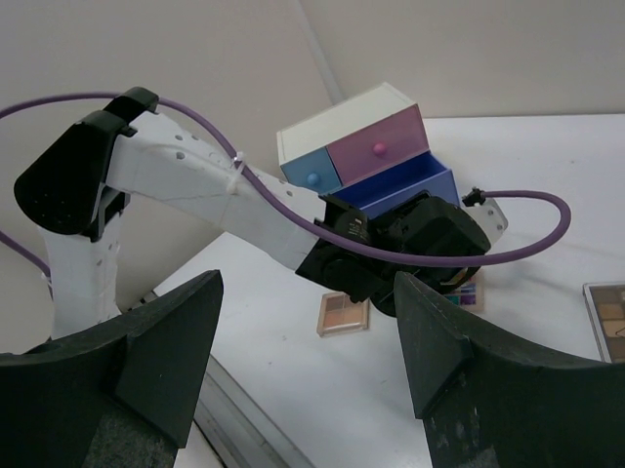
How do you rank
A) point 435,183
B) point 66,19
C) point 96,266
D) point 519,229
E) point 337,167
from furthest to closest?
point 66,19, point 337,167, point 435,183, point 519,229, point 96,266

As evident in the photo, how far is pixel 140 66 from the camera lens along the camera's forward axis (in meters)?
0.748

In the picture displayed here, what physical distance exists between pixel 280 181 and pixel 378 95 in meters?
0.411

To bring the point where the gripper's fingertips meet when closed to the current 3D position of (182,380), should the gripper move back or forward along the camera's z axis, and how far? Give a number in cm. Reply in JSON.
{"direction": "back", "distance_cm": 4.0}

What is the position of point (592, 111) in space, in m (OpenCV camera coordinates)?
(0.487, -0.215, 0.680)

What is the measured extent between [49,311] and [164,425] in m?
0.807

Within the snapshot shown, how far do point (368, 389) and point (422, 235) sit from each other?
0.191 metres

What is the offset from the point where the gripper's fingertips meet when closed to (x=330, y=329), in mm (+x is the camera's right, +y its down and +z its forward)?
(18, 108, 349)

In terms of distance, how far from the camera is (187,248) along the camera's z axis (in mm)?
877

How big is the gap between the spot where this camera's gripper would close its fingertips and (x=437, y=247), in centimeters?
21.1

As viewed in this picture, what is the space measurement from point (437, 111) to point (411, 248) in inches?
26.80

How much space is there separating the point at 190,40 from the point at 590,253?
807 millimetres

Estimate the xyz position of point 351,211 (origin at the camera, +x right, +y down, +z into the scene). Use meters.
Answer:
(0.029, -0.019, 0.367)

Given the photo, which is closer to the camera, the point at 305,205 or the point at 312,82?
the point at 305,205

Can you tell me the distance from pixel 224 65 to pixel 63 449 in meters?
0.903

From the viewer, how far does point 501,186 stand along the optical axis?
23.50 inches

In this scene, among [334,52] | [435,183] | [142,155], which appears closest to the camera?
[142,155]

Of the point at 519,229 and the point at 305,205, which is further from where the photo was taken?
the point at 519,229

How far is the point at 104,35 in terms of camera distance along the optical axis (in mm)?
700

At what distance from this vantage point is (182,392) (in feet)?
0.357

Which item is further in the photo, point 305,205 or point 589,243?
point 589,243

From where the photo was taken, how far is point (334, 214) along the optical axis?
353mm

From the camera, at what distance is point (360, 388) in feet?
1.372

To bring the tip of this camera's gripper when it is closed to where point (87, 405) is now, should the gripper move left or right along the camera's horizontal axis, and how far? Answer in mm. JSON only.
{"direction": "left", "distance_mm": 34}

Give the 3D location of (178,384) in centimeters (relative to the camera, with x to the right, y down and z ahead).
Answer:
(-4.0, 4.3, 10.5)

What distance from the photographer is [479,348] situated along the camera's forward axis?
0.076 metres

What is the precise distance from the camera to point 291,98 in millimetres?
974
